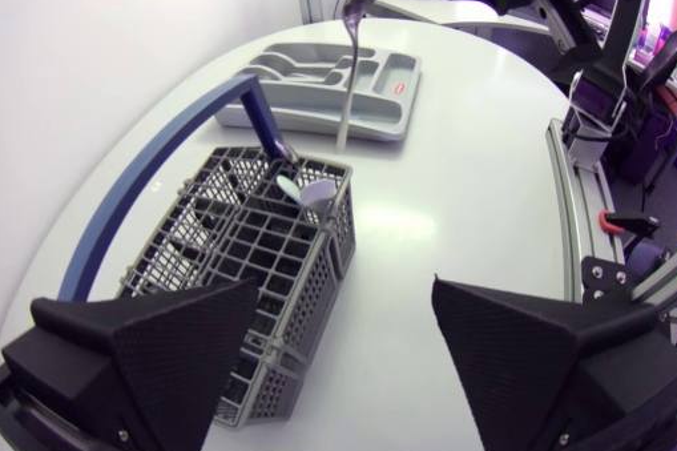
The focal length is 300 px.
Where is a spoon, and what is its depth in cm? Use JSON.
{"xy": [313, 197], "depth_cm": 21.5}
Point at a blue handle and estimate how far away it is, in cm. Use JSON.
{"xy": [242, 87], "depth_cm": 18.7}
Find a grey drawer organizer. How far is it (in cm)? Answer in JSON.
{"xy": [301, 71], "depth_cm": 59.6}
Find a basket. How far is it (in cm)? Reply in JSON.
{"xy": [237, 233], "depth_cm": 21.6}
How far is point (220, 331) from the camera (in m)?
0.075
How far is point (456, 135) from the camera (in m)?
0.447
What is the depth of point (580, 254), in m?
0.258
